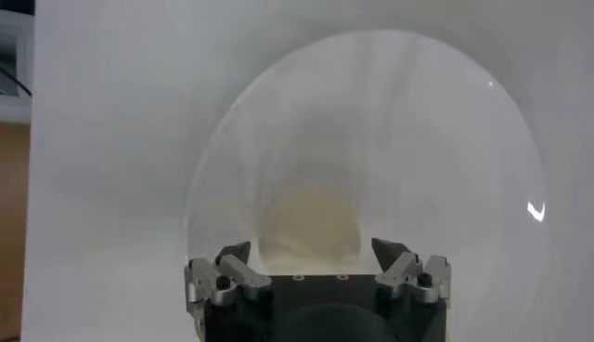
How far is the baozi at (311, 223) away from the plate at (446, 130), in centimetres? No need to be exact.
I'd say 15 cm.

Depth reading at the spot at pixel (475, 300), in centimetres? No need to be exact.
30 cm.

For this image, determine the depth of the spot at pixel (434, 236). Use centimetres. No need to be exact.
Roughly 28 cm from the viewpoint.

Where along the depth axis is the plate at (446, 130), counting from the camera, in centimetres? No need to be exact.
It's about 27 cm away.

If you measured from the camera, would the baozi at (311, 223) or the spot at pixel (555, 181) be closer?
The baozi at (311, 223) is closer to the camera.

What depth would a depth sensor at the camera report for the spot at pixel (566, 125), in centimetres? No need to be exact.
Roughly 31 cm.

